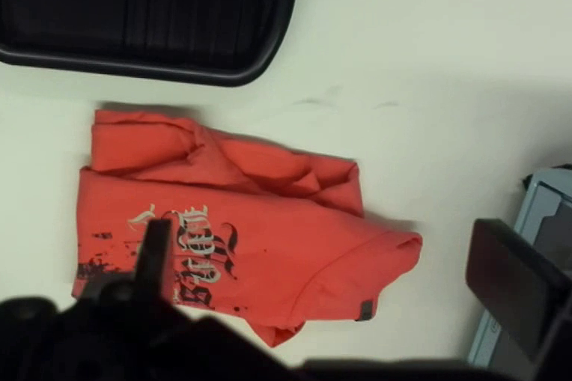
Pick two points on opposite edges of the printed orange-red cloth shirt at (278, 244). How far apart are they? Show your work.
Physical span ~ 29.5 cm
Edge pixels: (78, 193), (398, 276)
Span in the image = sqrt((398 - 78)**2 + (276 - 193)**2) = 331 px
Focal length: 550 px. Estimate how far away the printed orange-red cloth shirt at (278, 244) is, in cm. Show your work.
Distance = focal length * physical span / span in the image = 550 * 29.5 / 331 = 49.0 cm
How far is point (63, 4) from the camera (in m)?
0.45
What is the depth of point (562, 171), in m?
0.47
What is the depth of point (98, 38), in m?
0.45
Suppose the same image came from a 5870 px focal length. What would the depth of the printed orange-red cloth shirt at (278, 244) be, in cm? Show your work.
Distance = focal length * physical span / span in the image = 5870 * 29.5 / 331 = 523.2 cm
